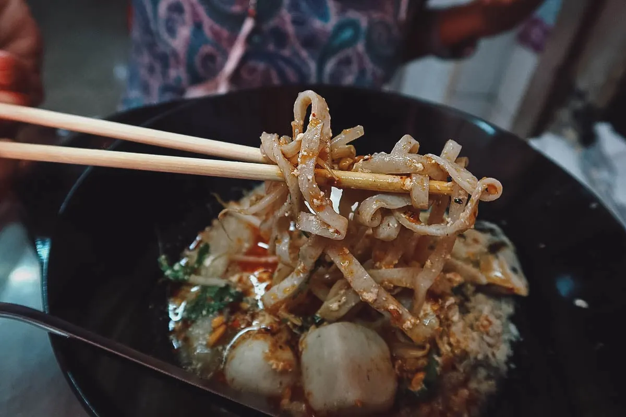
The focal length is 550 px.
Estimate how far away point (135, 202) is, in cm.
22.9
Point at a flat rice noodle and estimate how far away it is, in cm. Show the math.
Location: (440, 250)
Edge pixels: (412, 310), (479, 184)
Span in the image = √((479 − 412)² + (310 − 184)²) = 143 px
True span ≈ 4.9 cm
Distance from the camera = focal length × true span / span in the image = 550 × 4.9 / 143 = 18.8 cm
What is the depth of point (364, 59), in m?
0.304
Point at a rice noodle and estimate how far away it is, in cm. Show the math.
Location: (375, 294)
Edge pixels: (326, 246), (425, 339)
Span in the image = √((425 − 326)² + (339 − 246)²) = 136 px
True span ≈ 4.6 cm
Distance from the camera = focal length × true span / span in the image = 550 × 4.6 / 136 = 18.6 cm
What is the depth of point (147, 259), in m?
0.225
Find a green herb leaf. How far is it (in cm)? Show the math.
Location: (211, 301)
Edge pixels: (182, 313), (239, 291)
Span in the image = √((239 − 182)² + (313 − 291)²) = 61 px
True span ≈ 2.4 cm
Distance from the camera = focal length × true span / span in the image = 550 × 2.4 / 61 = 21.6 cm
